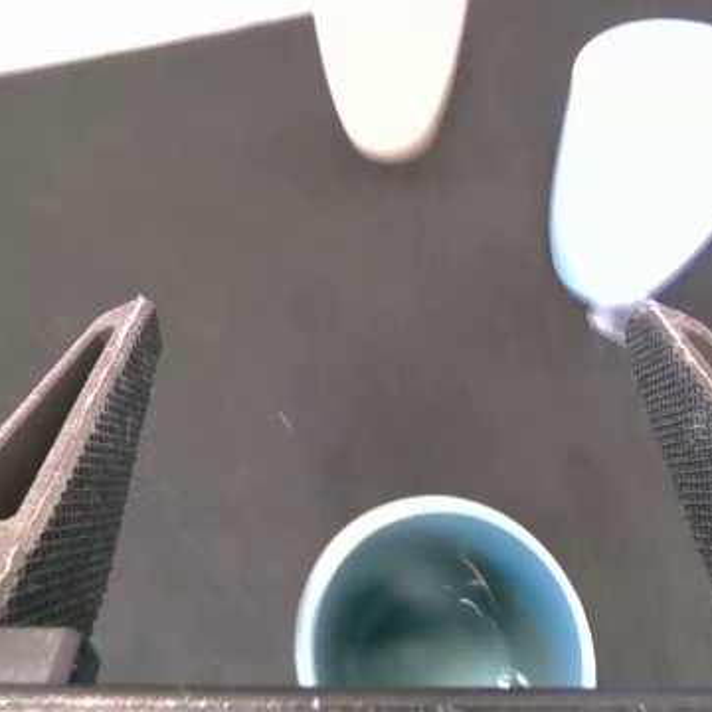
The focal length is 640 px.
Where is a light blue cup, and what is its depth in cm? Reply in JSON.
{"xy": [440, 606], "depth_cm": 24.3}
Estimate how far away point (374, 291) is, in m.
0.33
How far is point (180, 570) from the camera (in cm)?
26.5
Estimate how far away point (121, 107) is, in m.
0.43
